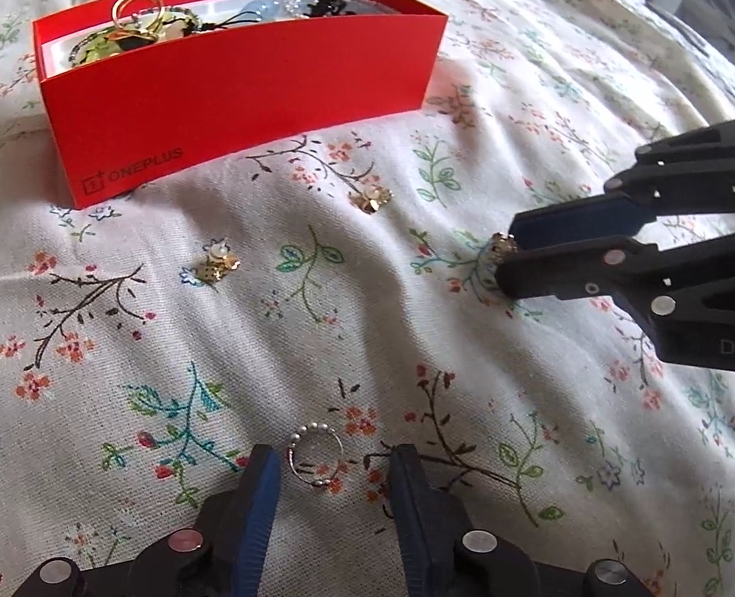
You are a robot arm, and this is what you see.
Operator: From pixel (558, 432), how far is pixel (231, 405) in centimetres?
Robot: 9.9cm
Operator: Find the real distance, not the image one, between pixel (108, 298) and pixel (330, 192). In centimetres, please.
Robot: Straight line: 9.0cm.
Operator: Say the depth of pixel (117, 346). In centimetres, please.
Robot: Approximately 11.3cm.
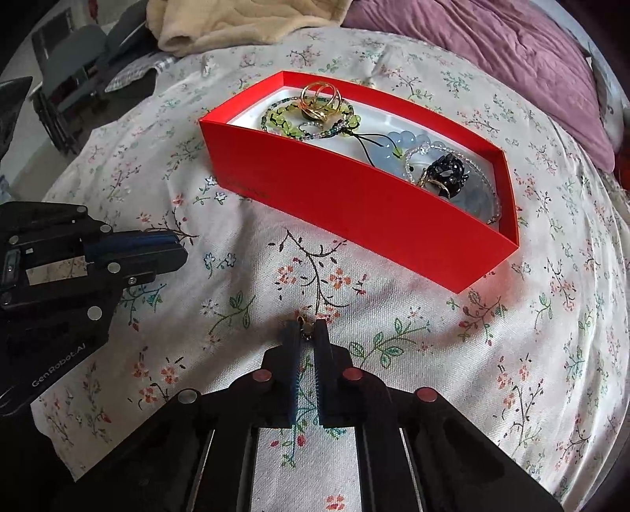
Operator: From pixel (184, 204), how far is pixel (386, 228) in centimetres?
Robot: 13.2cm
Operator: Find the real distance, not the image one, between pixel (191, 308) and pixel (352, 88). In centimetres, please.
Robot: Straight line: 18.2cm.
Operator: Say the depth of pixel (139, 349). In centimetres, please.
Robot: Approximately 11.0cm.
